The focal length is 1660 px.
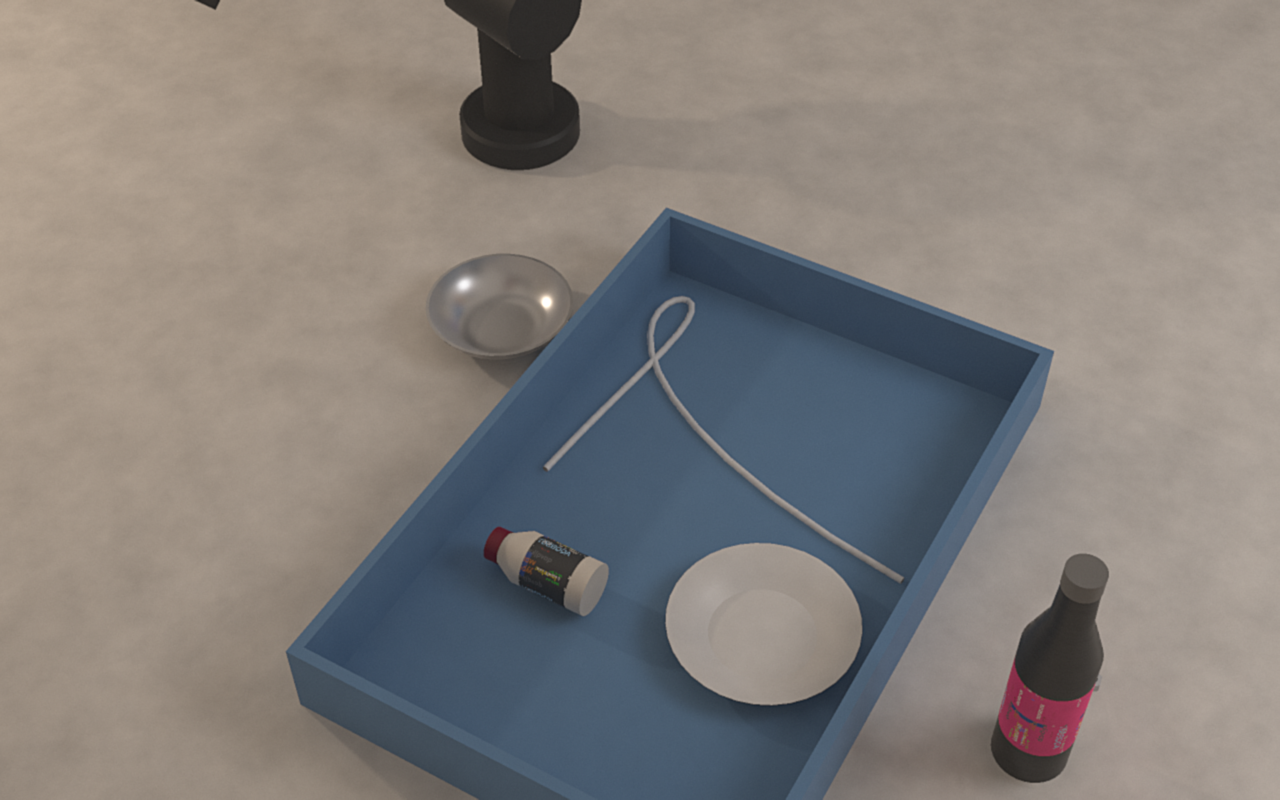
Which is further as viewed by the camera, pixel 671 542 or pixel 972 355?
pixel 972 355

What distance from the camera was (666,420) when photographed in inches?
60.33

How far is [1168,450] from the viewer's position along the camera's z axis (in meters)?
1.510

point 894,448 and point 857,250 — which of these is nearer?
point 894,448

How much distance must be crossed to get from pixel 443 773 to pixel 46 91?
1.024 meters

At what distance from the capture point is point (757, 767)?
1285 mm

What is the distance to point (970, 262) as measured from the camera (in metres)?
1.682

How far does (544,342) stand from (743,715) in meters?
0.425

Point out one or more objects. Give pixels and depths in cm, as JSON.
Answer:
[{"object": "bowl", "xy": [499, 306], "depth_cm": 163.5}]

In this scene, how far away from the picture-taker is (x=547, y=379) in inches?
59.09

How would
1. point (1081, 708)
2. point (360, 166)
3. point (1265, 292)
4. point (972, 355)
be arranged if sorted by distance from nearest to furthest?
point (1081, 708), point (972, 355), point (1265, 292), point (360, 166)

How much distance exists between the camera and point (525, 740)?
130.2 cm

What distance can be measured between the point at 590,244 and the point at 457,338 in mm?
192

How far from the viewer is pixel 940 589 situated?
1.404 metres

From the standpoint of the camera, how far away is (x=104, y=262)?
1.686 meters

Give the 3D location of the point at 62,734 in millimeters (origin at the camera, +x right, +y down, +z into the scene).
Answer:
(-456, 264, 1311)

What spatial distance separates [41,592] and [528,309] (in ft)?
1.714

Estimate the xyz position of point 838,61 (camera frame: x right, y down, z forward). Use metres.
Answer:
(0.229, -0.391, 1.916)
